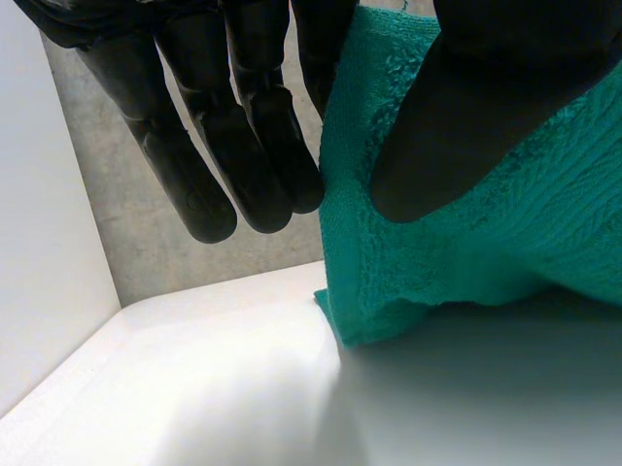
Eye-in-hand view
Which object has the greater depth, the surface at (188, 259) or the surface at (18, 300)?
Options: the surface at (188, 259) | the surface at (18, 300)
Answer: the surface at (188, 259)
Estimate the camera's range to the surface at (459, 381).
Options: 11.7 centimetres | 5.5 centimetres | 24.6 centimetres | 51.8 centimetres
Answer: 24.6 centimetres
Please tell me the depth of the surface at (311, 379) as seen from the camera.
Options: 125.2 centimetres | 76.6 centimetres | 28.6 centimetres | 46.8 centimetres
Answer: 28.6 centimetres
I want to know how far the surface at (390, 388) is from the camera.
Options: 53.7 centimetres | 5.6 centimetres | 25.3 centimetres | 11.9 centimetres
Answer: 25.3 centimetres
